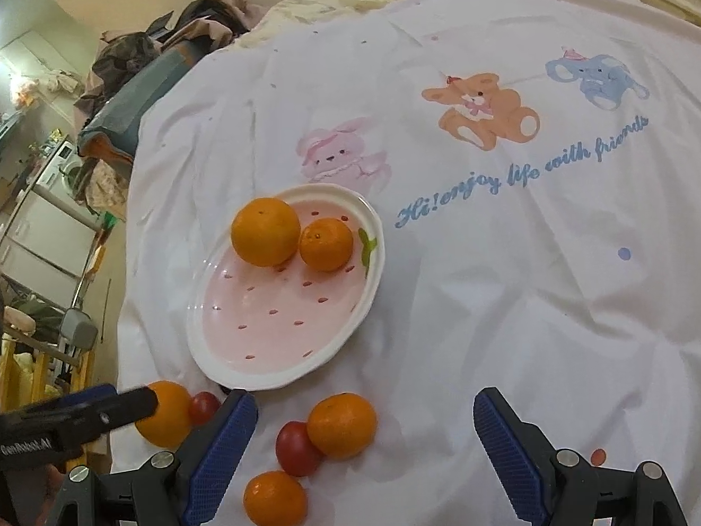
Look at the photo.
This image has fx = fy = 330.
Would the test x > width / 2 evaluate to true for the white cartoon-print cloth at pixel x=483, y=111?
Yes.
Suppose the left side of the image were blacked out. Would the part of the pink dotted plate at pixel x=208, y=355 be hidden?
Yes.
